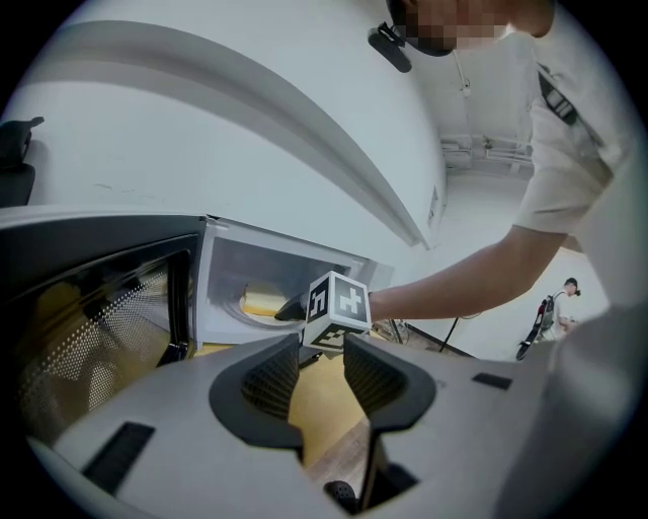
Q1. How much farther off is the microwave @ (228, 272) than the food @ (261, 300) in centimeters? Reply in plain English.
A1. Roughly 11 cm farther from the camera.

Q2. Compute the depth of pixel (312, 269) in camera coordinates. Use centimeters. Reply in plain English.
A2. Its depth is about 50 cm.

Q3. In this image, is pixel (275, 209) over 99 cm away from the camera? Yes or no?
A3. No.

